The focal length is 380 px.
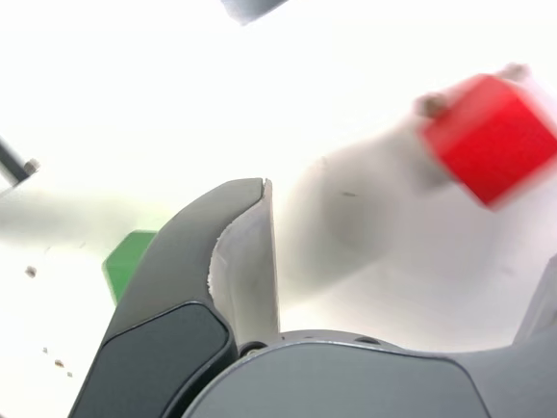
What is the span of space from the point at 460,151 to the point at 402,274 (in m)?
0.109

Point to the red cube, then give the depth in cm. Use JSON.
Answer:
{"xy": [496, 137], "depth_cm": 16.1}

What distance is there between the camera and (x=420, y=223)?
0.231 metres

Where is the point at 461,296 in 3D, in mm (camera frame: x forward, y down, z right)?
(252, 58, 122)

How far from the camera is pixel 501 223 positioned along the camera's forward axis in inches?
8.78

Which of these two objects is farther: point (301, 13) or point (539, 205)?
point (539, 205)

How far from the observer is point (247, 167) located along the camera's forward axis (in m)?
0.229

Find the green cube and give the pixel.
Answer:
(126, 264)

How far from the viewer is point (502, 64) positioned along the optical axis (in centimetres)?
18.3

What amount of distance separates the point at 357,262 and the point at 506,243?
0.293 ft

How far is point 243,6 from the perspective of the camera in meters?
0.187

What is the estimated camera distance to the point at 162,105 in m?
0.217

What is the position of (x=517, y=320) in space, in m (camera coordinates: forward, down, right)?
(0.254, 0.075, 0.161)

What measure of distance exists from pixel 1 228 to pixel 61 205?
0.065 m

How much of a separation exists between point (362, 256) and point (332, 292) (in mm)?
37

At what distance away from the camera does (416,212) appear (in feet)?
0.745

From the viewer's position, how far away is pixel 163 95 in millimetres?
214

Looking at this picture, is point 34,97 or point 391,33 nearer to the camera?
point 391,33
